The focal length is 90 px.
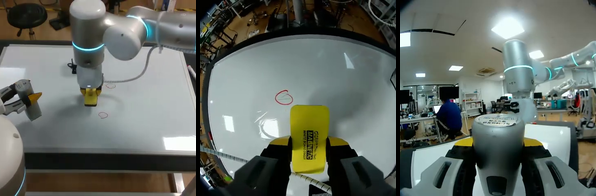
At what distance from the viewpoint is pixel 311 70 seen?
171 mm

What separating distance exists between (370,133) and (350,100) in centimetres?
11.0

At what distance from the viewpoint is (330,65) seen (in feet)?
0.547

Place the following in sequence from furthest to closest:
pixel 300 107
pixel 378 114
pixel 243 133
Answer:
1. pixel 243 133
2. pixel 378 114
3. pixel 300 107

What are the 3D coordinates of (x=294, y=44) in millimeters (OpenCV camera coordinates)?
(-12, -130, 180)

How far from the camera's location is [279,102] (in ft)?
0.577

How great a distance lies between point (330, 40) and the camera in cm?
16.9

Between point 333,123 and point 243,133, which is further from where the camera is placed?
point 243,133

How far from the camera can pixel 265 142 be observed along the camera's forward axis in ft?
0.576

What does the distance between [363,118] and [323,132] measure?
0.133 metres

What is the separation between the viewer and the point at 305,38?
0.178m

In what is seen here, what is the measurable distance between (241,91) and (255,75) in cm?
5.7

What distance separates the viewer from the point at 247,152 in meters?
0.182

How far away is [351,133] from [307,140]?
0.418 ft

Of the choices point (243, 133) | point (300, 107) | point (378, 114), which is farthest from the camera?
point (243, 133)

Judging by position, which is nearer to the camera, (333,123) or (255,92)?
(333,123)

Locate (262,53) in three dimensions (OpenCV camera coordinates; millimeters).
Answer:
(-95, -115, 190)

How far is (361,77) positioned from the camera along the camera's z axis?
0.510 feet

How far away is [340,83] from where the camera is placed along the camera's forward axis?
162 mm

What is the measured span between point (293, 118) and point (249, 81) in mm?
164

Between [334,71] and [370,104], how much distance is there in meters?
0.118

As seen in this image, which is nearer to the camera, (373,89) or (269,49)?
(373,89)

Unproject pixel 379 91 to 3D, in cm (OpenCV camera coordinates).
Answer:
(20.8, -1.9, 14.6)
